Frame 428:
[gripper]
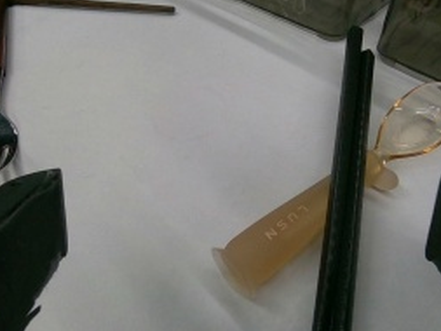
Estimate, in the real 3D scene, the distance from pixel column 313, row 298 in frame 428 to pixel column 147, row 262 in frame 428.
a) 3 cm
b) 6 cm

b) 6 cm

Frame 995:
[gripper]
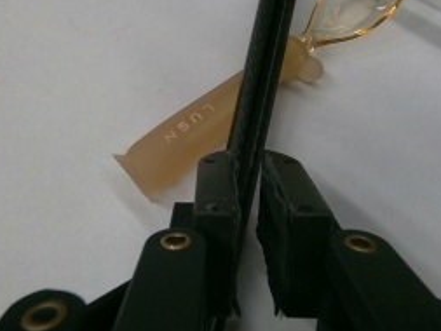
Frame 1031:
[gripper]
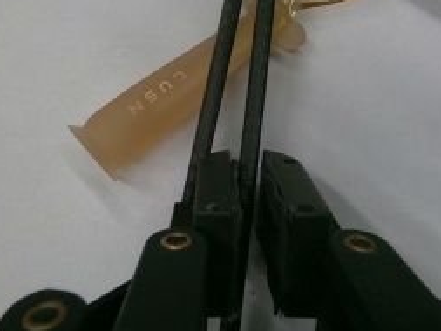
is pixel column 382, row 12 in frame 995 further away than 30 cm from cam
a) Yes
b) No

b) No

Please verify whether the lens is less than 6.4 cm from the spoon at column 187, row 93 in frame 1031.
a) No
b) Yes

a) No

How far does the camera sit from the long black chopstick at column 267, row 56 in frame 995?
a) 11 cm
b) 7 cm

a) 11 cm

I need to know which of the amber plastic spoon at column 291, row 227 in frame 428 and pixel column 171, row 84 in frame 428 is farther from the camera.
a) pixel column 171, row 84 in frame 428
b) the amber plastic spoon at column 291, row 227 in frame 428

a) pixel column 171, row 84 in frame 428

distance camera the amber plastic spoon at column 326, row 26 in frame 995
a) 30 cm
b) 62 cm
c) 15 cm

c) 15 cm

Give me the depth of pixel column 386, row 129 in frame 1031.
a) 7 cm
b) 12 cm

b) 12 cm

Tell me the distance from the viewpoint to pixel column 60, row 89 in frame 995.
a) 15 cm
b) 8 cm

a) 15 cm

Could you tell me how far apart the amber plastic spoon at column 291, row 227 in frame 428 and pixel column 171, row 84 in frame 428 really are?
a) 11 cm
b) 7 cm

a) 11 cm

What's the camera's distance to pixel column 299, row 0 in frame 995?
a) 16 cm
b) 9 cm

a) 16 cm

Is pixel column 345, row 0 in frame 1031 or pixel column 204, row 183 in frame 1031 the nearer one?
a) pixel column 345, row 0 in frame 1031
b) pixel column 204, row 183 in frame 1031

b) pixel column 204, row 183 in frame 1031

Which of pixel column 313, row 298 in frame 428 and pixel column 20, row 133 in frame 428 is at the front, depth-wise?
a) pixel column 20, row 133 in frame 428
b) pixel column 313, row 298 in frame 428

b) pixel column 313, row 298 in frame 428

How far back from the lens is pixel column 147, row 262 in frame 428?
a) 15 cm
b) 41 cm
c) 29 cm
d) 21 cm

a) 15 cm

